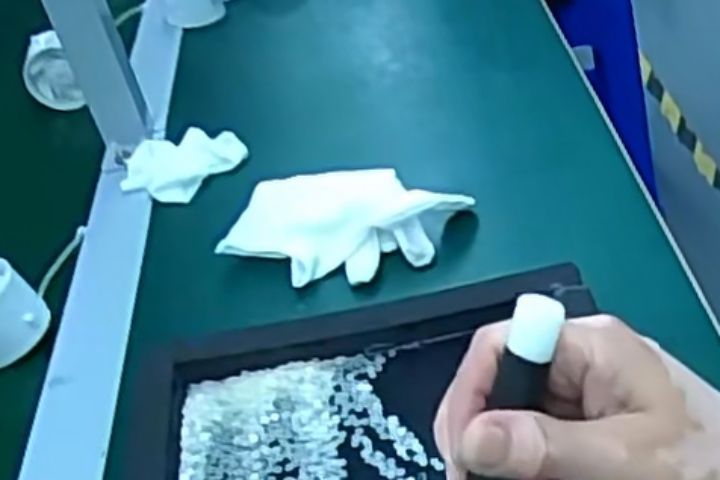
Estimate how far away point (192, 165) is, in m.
0.615
